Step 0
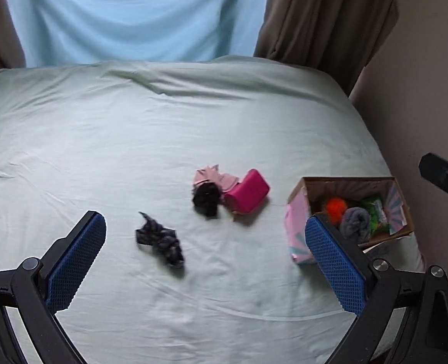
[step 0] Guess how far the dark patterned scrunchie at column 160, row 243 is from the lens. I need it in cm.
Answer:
about 41.0cm
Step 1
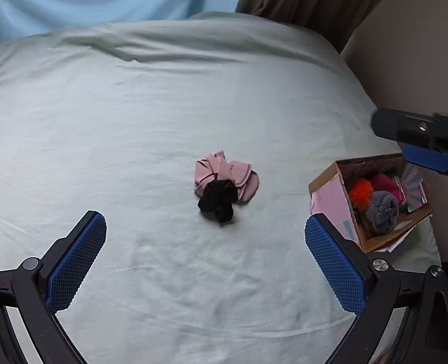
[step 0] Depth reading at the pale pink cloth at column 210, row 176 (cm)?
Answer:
about 52.3cm
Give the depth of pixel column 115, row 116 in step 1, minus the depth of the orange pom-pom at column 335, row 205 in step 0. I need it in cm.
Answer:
-9.4cm
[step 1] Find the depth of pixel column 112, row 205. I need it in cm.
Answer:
about 32.9cm
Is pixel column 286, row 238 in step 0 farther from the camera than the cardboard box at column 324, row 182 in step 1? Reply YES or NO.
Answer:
YES
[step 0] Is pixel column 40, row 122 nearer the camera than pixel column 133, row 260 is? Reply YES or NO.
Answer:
NO
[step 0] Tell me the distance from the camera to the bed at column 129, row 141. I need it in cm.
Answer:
about 55.6cm
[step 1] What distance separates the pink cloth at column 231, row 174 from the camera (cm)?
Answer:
about 38.1cm
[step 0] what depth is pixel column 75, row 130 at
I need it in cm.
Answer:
about 53.8cm
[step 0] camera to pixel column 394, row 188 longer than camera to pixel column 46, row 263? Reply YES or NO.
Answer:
YES
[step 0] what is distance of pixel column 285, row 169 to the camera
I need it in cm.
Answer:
about 59.6cm
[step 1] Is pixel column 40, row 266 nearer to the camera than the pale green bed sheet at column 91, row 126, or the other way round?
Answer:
pixel column 40, row 266
